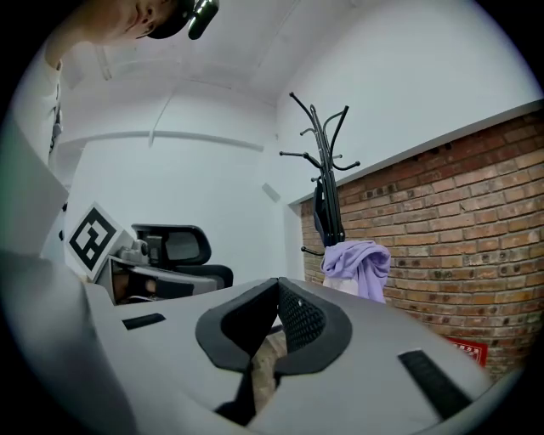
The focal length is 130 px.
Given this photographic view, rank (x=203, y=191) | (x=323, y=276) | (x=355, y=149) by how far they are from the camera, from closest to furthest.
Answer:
1. (x=355, y=149)
2. (x=323, y=276)
3. (x=203, y=191)

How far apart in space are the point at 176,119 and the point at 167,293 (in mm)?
1734

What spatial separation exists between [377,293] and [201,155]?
1.578 m

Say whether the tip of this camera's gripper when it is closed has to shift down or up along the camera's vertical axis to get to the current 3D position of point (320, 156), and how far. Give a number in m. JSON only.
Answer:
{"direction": "up", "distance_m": 0.295}

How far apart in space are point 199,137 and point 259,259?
1424mm

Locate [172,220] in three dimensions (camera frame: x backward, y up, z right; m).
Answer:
(-0.925, -0.034, -0.899)

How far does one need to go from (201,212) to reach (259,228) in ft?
1.873

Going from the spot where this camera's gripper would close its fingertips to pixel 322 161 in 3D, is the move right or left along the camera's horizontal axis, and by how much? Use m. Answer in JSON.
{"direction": "right", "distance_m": 0.188}

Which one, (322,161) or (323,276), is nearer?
(322,161)

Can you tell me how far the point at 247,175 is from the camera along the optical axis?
1305 mm

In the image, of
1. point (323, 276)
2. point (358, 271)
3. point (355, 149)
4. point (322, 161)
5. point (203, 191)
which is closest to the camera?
point (358, 271)

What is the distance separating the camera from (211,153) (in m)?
1.165

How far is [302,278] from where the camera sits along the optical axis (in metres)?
1.196

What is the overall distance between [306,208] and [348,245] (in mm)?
920

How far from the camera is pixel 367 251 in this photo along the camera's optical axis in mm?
283

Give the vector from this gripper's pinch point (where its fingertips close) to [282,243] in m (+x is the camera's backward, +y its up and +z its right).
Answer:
(-1.111, -0.207, 0.064)

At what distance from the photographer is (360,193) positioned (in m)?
0.737

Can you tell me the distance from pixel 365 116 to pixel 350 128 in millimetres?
113

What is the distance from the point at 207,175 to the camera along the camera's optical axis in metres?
1.124

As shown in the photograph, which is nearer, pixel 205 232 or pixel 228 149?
pixel 205 232

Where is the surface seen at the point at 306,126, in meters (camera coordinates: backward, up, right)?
(-0.992, 0.807, 0.264)

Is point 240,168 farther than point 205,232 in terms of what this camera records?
Yes

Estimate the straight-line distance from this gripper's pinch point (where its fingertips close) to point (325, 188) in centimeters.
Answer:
44.5

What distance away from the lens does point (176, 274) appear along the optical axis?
11.6cm

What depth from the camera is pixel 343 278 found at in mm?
324

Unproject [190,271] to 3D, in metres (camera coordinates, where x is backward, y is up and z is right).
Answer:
(-0.402, -0.204, -0.318)

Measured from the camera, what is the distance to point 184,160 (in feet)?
3.404
